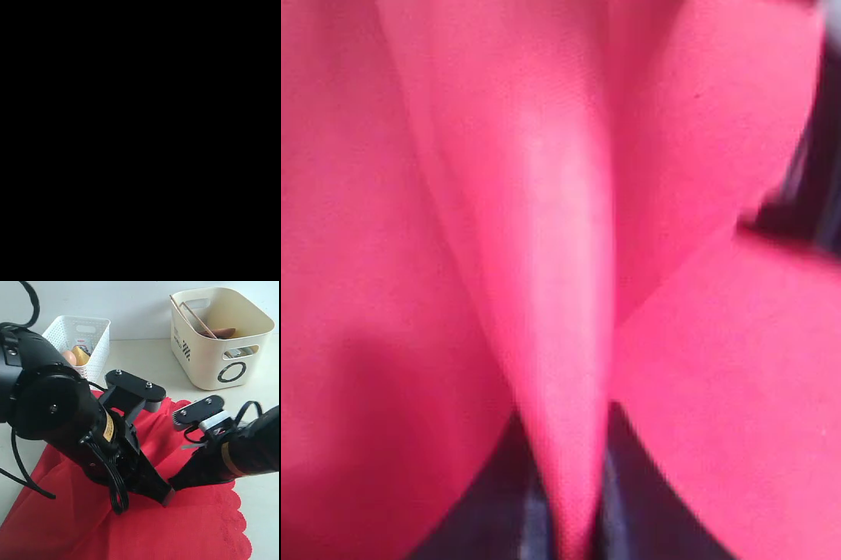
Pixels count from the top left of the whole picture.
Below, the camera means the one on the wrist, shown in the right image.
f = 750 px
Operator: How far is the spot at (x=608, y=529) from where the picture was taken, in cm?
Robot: I'd say 8.0 centimeters.
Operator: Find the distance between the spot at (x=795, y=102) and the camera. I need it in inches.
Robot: Around 8.5 inches.
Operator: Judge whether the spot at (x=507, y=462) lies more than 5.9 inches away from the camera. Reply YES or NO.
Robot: NO
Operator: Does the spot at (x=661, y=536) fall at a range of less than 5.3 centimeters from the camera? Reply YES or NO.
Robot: NO
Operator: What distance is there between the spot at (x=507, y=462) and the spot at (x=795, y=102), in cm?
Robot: 16.2 centimeters
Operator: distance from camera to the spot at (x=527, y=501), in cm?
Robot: I'd estimate 8.5 centimeters.
